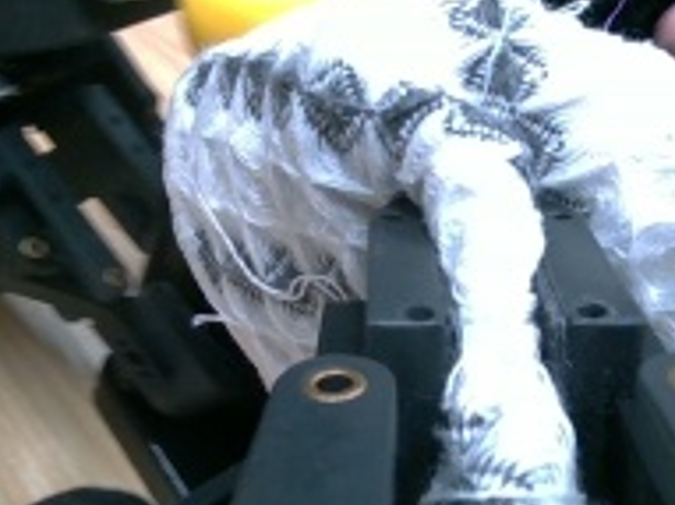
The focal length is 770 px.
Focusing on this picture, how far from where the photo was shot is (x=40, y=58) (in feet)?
0.60

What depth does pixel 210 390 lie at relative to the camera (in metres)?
0.20

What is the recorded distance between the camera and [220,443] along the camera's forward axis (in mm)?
229

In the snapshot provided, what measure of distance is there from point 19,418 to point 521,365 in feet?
0.60

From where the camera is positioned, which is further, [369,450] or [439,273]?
[439,273]

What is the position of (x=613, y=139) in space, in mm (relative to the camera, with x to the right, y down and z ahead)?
(39, -16, 105)

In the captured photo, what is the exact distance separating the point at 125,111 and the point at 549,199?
144mm

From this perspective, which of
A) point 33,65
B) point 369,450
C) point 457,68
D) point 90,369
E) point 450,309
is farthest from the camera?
point 90,369

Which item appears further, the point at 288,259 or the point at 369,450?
the point at 288,259

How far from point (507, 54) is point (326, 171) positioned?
0.106ft

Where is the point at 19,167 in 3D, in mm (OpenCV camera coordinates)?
(-71, -19, 178)

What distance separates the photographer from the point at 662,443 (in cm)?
6.4

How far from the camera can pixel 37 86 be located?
18.9cm

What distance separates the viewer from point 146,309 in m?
0.19

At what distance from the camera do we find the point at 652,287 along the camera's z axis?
0.351ft

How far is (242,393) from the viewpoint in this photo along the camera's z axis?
207 mm

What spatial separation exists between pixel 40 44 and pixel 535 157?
0.11 meters

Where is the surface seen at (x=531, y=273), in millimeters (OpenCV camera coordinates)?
(23, 2, 87)

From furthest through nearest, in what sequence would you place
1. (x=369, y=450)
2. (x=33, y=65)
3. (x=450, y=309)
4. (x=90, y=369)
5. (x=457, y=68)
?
1. (x=90, y=369)
2. (x=33, y=65)
3. (x=457, y=68)
4. (x=450, y=309)
5. (x=369, y=450)

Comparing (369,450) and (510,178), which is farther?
(510,178)

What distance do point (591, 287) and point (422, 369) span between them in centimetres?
2.1

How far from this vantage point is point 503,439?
75 mm
